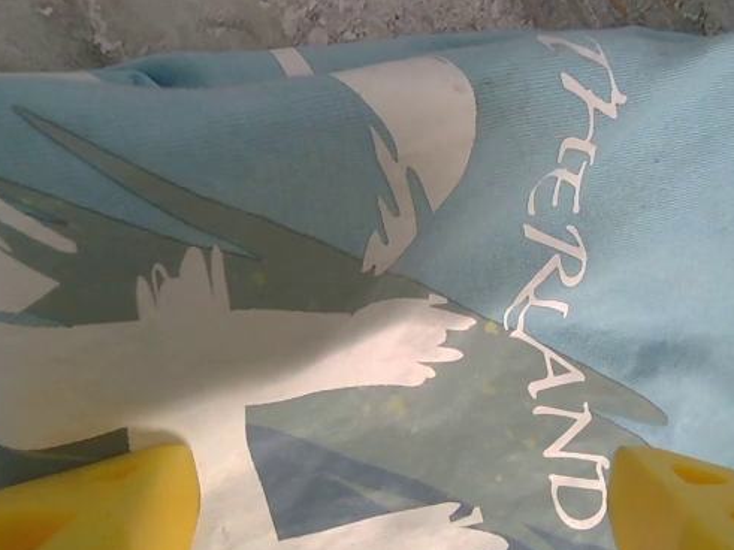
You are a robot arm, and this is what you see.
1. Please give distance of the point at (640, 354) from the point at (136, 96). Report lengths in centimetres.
About 12.2 centimetres
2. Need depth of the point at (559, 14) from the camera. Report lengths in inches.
About 5.0 inches
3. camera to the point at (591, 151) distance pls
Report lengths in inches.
About 4.3 inches
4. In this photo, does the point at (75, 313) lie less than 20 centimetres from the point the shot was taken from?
Yes
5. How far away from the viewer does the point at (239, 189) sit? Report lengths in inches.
About 3.2 inches
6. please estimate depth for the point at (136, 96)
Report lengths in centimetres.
About 7.6 centimetres
